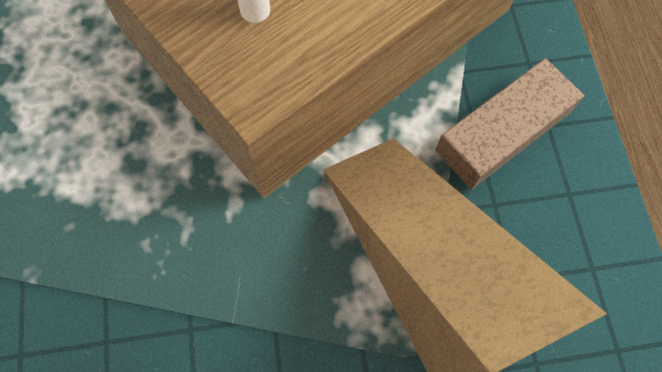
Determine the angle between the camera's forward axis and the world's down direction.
21 degrees
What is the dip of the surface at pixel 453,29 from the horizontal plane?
90 degrees
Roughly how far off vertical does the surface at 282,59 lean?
90 degrees
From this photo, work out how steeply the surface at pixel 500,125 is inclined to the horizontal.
0 degrees
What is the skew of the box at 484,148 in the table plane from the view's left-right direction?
38 degrees
